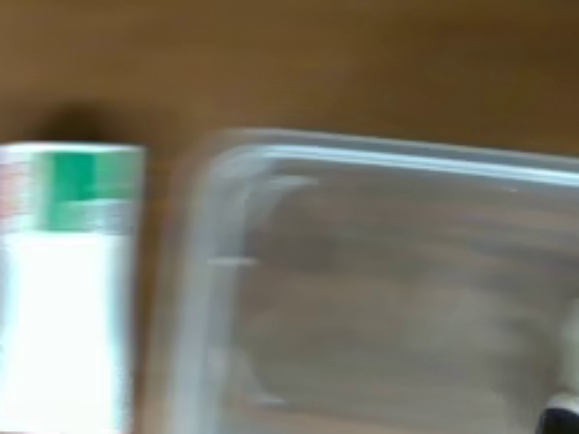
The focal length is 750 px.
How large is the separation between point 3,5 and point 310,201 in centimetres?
15.8

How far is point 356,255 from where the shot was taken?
331 millimetres

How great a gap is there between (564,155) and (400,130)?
6.9cm

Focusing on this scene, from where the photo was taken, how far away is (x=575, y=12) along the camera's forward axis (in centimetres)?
33.0

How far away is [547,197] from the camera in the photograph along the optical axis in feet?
1.101

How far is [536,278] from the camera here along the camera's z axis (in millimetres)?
338

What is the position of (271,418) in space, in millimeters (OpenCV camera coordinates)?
(-9, 88, 334)

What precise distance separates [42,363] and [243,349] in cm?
8.7

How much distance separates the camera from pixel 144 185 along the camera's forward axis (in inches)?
12.59

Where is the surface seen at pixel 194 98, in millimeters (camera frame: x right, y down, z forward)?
(-41, -51, 318)

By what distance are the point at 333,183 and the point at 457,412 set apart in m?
0.113

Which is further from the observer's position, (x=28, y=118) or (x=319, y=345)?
(x=319, y=345)

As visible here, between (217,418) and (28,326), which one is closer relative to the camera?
(28,326)

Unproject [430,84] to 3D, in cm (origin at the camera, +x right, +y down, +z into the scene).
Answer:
(5.8, -5.6, 32.7)

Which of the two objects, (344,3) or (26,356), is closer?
(26,356)

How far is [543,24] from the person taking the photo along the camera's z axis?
32.9cm

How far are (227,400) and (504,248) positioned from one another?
0.444 feet

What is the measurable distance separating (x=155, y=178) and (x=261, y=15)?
0.083m

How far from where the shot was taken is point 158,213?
32.1cm

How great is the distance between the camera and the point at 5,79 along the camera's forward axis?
31.0 centimetres

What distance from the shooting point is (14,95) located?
1.021 feet
